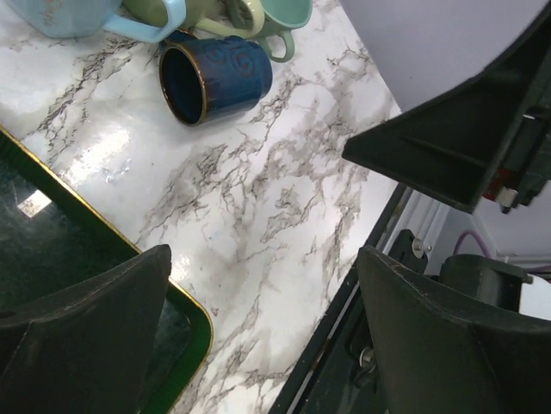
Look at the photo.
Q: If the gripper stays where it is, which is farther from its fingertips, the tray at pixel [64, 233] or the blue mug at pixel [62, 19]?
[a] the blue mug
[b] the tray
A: a
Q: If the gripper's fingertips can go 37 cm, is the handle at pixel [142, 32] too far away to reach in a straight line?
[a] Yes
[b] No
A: b
